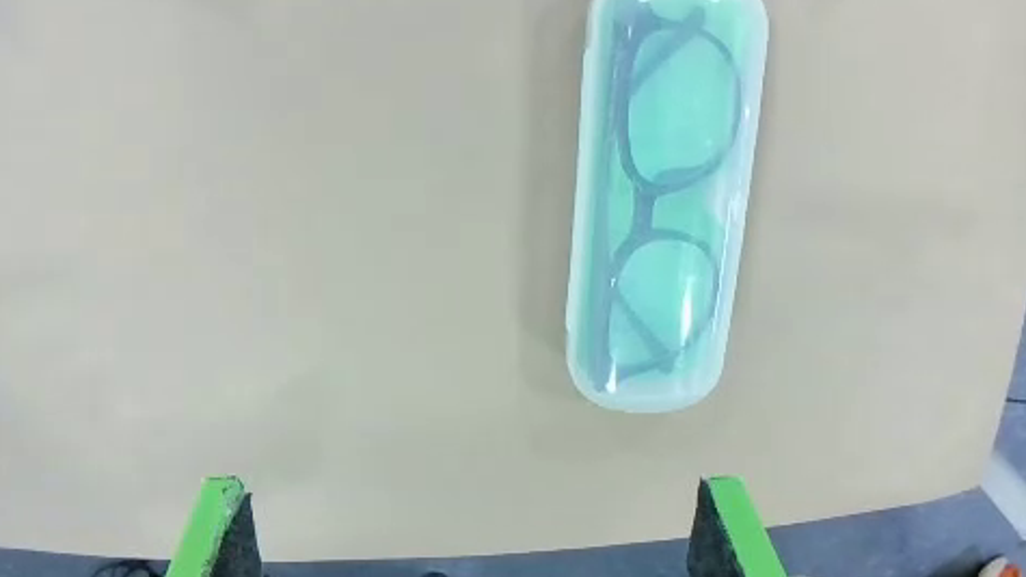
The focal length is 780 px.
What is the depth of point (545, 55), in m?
0.269
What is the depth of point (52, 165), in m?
0.273
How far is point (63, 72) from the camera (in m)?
0.259
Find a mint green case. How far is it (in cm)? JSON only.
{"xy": [675, 33], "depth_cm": 24.2}
